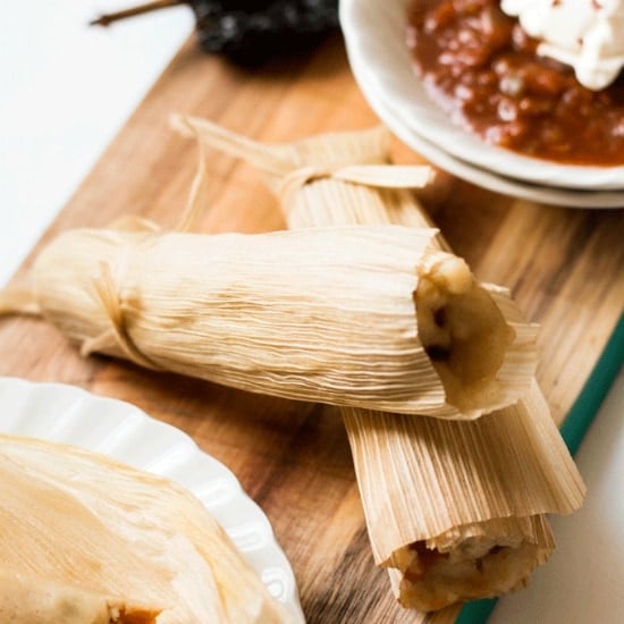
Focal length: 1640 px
**Question:** To pick up the dried corn husk @ x=427, y=455, how wide is it across (m)?
**Answer:** Roughly 0.051 m

**Question:** Compare the real-world size of the corn husk wrapper @ x=276, y=310 and the open end of tamale @ x=461, y=330. Which is larger?
**Answer:** The corn husk wrapper

**Question:** Determine whether the knot on corn husk @ x=304, y=160 or the corn husk wrapper @ x=276, y=310 is closer to the camera.
**Answer:** The corn husk wrapper

**Question:** Judging by the image, how wide do you think the corn husk wrapper @ x=276, y=310 is (m)?
**Answer:** Roughly 0.044 m

**Question:** Okay, and how long is the knot on corn husk @ x=304, y=160 (m)?
**Answer:** Roughly 0.083 m

